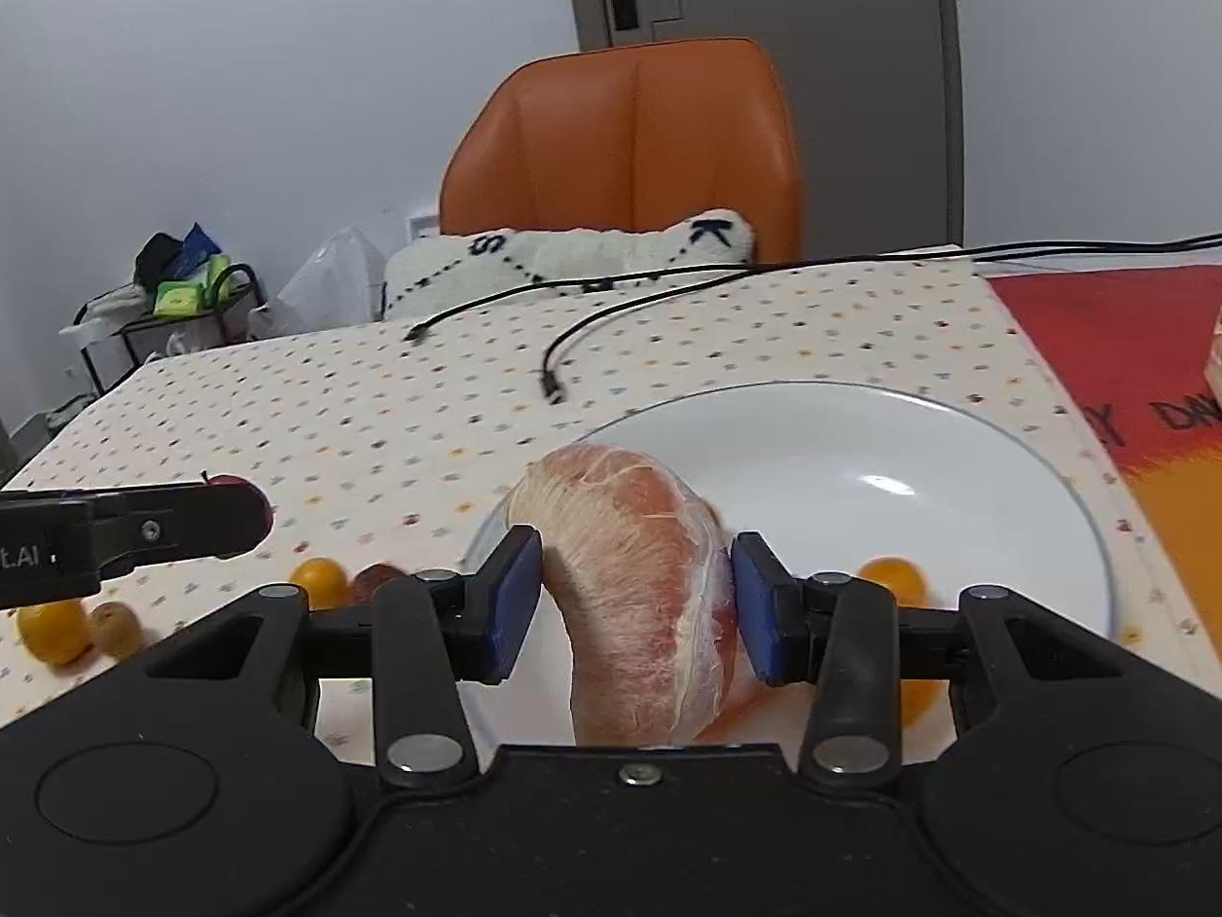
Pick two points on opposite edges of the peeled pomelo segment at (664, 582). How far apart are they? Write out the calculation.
Actual size ≈ 3.1 cm
Endpoints: (561, 616), (729, 562)
Size in the image = √((729 - 561)² + (616 - 562)²) = 176 px
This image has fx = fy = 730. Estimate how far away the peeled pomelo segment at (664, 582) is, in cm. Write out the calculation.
Distance from the camera = focal length × actual size / size in the image = 730 × 3.1 / 176 = 12.9 cm
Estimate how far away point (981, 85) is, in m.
1.422
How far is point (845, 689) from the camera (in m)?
0.067
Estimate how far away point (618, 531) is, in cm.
12.9
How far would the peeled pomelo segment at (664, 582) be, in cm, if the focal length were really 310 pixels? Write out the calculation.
Distance from the camera = focal length × actual size / size in the image = 310 × 3.1 / 176 = 5.5 cm
